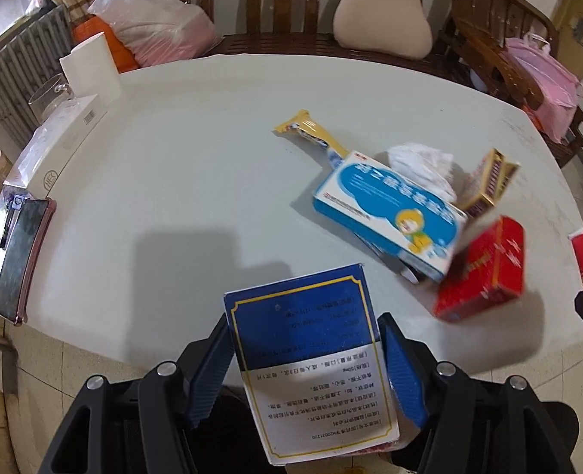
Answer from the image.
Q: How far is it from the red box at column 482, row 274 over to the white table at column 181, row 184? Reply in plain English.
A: Roughly 0.266 metres in a straight line.
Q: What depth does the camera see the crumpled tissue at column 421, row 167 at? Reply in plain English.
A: Around 0.199 metres.
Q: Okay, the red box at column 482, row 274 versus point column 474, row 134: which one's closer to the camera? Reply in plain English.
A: Should be the red box at column 482, row 274.
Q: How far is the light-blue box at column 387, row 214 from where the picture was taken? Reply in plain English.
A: The light-blue box at column 387, row 214 sits about 0.176 metres away.
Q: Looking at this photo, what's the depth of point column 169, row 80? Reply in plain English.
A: 0.343 metres from the camera.
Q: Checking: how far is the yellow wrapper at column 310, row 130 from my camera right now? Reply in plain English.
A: 0.242 metres from the camera.
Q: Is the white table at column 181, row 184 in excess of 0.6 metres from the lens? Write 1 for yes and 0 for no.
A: 0
